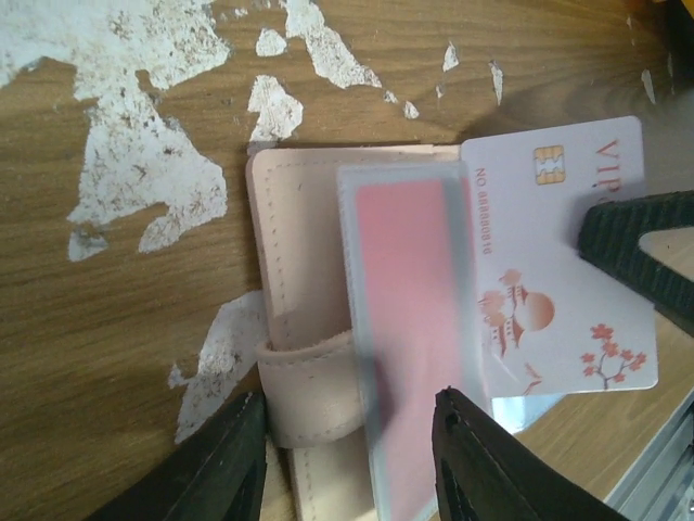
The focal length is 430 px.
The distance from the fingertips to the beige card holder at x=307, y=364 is 1.7 centimetres.
